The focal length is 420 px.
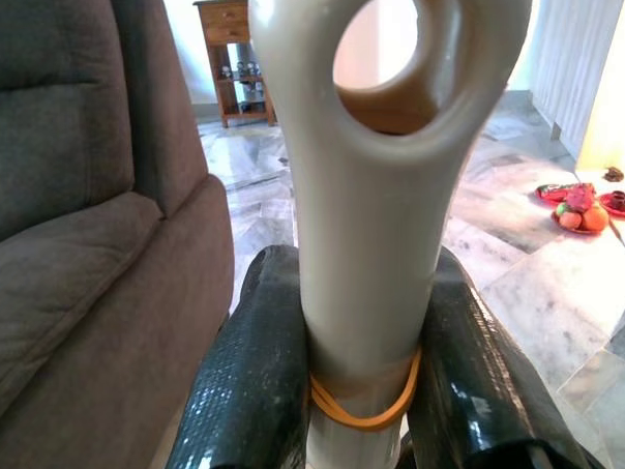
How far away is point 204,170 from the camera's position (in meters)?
0.915

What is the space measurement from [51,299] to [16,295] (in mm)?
37

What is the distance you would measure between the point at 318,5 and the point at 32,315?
0.565 metres

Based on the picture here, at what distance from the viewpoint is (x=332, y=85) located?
0.070 metres

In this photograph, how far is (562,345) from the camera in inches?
40.00

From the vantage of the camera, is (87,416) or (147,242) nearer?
(87,416)

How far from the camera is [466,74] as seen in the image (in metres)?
0.070

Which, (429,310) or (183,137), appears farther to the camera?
(183,137)

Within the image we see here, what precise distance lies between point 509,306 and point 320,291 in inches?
48.17

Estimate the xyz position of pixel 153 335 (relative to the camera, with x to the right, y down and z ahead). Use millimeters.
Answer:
(-265, 169, 707)

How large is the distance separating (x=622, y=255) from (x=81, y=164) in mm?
1460

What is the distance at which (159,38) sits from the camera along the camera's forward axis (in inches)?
30.68

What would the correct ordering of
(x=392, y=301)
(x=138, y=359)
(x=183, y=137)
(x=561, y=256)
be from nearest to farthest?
(x=392, y=301), (x=138, y=359), (x=183, y=137), (x=561, y=256)

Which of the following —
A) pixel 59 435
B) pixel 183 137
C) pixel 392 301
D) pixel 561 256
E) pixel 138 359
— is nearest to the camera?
pixel 392 301

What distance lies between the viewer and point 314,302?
62 mm

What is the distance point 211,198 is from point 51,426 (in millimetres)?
518

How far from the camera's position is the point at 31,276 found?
54.1 cm

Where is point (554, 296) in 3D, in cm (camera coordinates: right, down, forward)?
(67.4, 17.3, 115.8)

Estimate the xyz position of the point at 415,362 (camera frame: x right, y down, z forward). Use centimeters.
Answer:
(1.7, 2.1, 6.9)

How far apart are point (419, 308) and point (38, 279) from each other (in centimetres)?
60.4

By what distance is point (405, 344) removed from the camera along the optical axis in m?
0.065

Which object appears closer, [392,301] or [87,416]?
[392,301]

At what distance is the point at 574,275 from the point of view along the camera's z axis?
1.217 metres
